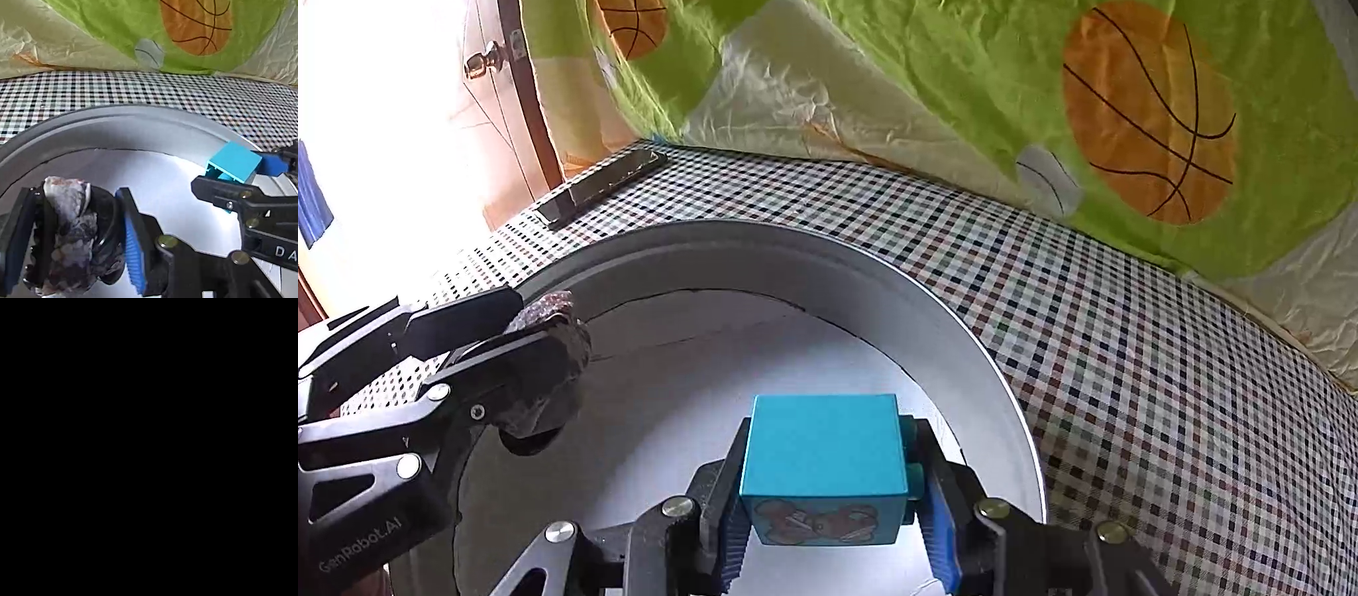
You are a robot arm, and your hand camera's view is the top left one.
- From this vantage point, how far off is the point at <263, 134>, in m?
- 0.372 metres.
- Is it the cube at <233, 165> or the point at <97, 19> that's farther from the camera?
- The point at <97, 19>.
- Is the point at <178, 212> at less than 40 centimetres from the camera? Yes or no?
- Yes.
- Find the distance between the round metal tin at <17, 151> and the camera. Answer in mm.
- 180 millimetres.
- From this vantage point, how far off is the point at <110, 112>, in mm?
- 239 millimetres.
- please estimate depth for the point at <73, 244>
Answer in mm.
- 96 millimetres.
